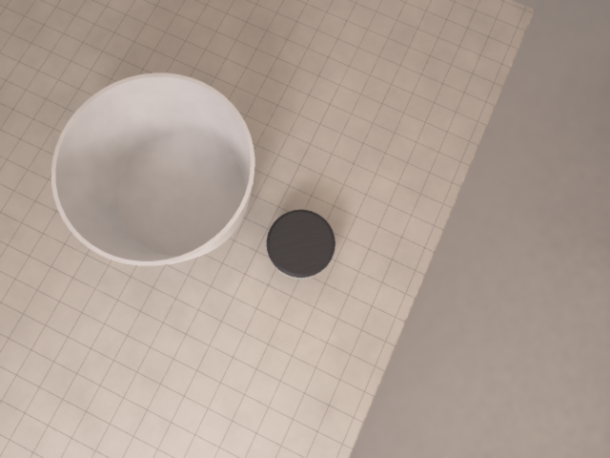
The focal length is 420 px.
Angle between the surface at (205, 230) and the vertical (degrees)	90°
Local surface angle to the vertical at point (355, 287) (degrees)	90°
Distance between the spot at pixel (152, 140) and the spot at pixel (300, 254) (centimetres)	25.8 centimetres
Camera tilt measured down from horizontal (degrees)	79°
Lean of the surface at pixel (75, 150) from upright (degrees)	9°
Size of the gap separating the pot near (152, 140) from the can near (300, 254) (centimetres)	3.6 centimetres
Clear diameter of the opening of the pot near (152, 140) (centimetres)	20.9 centimetres
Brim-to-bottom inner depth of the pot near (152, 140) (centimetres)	10.7 centimetres
